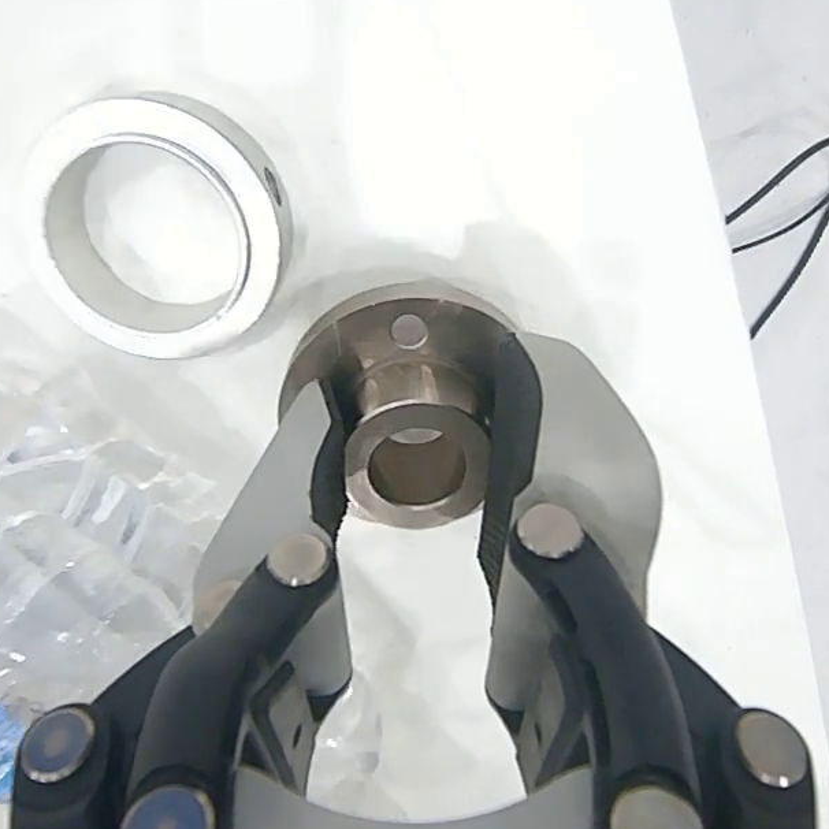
object width the round metal flanged bushing @ (192, 132) (millimetres): 50
the round metal flanged bushing @ (192, 132) depth (from camera) (millimetres): 119
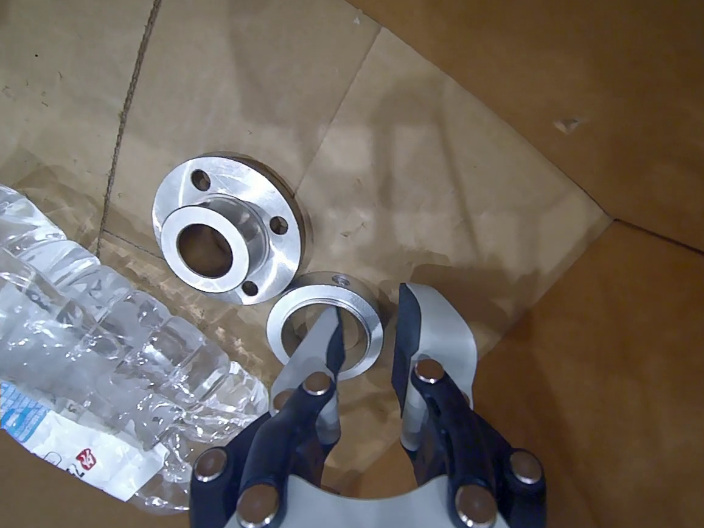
object width the round metal flange @ (226, 219) (millimetres): 48
the bottle @ (82, 338) depth (from camera) (millimetres): 95
